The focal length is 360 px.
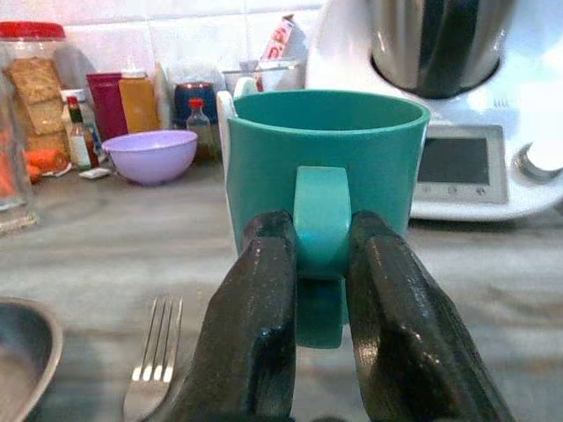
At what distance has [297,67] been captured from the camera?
59.5 centimetres

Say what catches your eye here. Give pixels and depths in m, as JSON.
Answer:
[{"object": "handled mug", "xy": [322, 202], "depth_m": 0.095}]

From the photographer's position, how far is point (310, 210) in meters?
0.093

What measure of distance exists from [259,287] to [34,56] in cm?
75.5

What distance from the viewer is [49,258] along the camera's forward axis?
0.349 metres

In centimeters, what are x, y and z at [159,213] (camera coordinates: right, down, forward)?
(-15.1, 0.9, 44.4)

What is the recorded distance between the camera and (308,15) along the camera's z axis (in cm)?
62.2

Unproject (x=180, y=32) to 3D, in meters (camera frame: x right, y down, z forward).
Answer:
(-0.188, -0.323, 0.665)

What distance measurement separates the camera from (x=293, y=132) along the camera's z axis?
106 millimetres

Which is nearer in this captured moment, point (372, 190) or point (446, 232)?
point (372, 190)

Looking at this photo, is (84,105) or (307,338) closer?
(307,338)

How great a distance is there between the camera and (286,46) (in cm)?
60.4

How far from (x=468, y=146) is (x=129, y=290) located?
34.9 centimetres

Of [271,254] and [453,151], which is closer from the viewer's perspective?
[271,254]

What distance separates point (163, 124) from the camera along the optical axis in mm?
650

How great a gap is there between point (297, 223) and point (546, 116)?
1.265ft

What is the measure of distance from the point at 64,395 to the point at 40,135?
0.600 metres

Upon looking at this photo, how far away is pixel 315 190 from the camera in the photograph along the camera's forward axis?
0.099 metres
